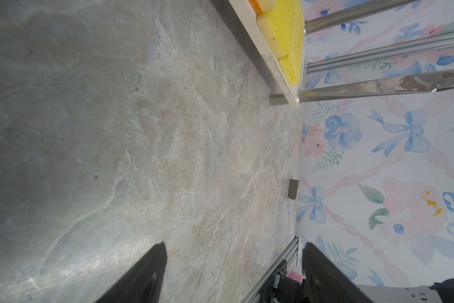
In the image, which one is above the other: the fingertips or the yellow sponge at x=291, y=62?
the yellow sponge at x=291, y=62

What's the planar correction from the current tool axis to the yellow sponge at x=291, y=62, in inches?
right 3.7 in; up 3.5 in

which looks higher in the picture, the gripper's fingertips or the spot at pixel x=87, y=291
the gripper's fingertips

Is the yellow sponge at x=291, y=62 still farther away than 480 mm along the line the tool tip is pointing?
no

